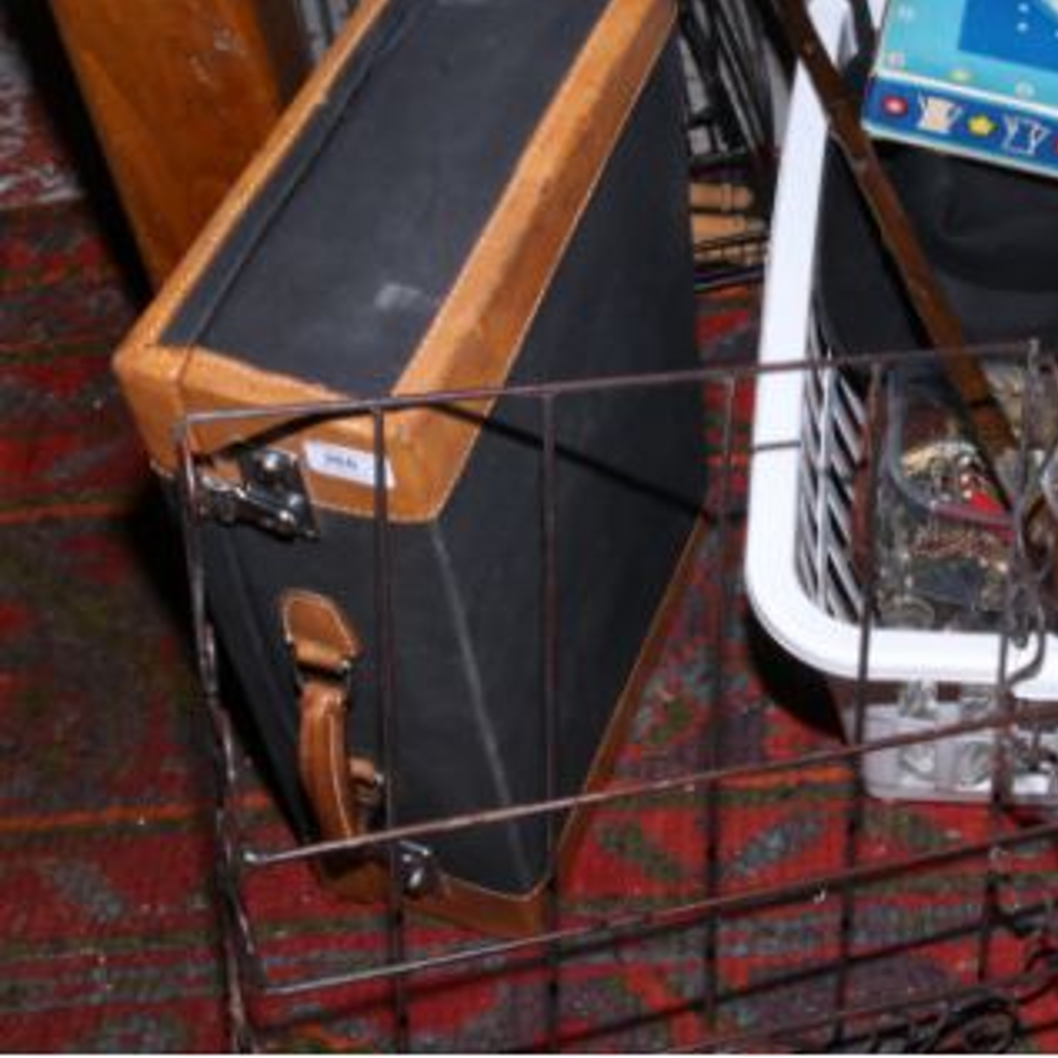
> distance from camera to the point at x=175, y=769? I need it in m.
roughly 1.929m
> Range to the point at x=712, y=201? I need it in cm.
roughly 214.0cm
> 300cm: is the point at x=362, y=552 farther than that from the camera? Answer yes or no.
no
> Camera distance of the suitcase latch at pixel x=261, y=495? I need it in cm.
roughly 150.3cm
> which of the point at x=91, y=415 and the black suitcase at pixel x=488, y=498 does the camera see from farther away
the point at x=91, y=415
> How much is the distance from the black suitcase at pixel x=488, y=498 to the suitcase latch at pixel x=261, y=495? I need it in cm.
roughly 12.0cm
